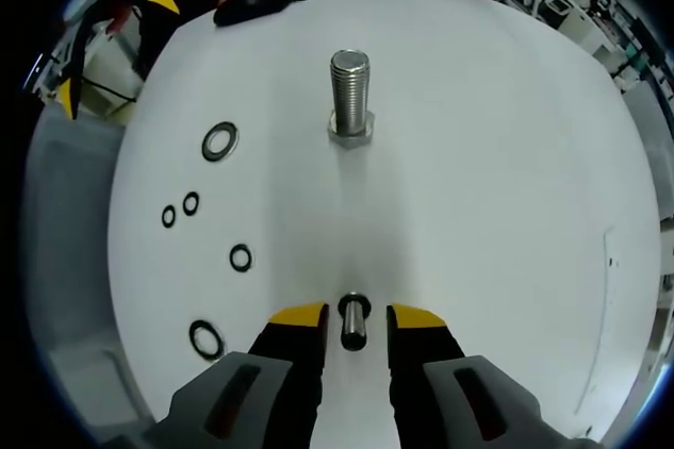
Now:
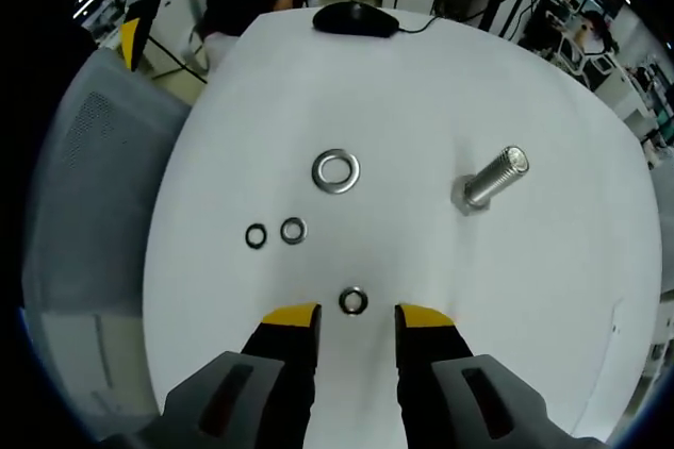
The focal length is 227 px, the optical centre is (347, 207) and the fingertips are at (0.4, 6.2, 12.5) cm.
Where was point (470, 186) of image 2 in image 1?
[339, 118]
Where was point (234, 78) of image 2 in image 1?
[154, 93]
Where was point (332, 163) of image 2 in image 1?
[217, 137]
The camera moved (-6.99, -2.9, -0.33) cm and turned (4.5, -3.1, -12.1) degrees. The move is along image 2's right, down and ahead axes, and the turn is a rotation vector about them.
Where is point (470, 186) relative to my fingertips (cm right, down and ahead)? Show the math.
In image 1: (339, 118)
Lens distortion: too large to triangulate
Depth ≈ 13.8 cm
Right of the camera ≈ 8.4 cm
Down from the camera ≈ -1.4 cm
Offset = (right, down, depth) - fingertips = (8.4, -1.4, 13.8) - (0.4, 6.2, 12.5) = (8.0, -7.6, 1.3) cm
Is that point where the fingertips would close? no
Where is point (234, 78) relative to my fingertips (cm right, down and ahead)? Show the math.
In image 1: (154, 93)
Lens distortion: too large to triangulate
Depth ≈ 20.3 cm
Right of the camera ≈ -12.8 cm
Down from the camera ≈ -14.7 cm
Offset = (right, down, depth) - fingertips = (-12.8, -14.7, 20.3) - (0.4, 6.2, 12.5) = (-13.2, -20.9, 7.8) cm
Is that point where the fingertips would close? no
